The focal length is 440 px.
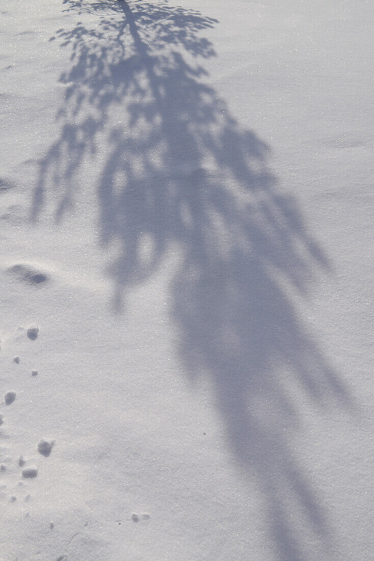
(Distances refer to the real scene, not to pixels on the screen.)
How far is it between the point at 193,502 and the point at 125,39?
420 cm

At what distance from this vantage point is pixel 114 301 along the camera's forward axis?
5.39 feet

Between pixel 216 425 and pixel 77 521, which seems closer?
pixel 77 521

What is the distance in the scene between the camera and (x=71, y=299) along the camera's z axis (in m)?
1.65

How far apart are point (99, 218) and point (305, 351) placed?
113 centimetres

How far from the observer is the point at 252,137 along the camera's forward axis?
2.58 metres

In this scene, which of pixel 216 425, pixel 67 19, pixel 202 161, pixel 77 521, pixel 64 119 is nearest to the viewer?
pixel 77 521

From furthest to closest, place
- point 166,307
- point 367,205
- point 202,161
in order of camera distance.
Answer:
point 202,161, point 367,205, point 166,307

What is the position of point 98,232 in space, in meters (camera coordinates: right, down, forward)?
(-0.40, -0.21, 1.97)

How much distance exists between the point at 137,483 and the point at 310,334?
74cm

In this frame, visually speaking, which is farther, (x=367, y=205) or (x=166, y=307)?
(x=367, y=205)

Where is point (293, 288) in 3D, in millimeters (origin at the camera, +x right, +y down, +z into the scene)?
(405, 30, 1673)

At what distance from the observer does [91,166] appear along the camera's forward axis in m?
2.40

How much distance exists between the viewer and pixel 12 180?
2.29 m

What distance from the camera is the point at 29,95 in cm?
316

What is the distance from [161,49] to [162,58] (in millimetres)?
244

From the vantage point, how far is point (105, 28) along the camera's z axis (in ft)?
14.3

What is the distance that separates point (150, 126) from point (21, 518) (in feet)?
7.47

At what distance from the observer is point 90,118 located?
112 inches

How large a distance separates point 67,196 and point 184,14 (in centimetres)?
361

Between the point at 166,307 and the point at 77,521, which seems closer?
the point at 77,521

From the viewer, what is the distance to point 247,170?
232cm

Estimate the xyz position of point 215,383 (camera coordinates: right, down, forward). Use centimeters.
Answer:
(9, 32, 137)
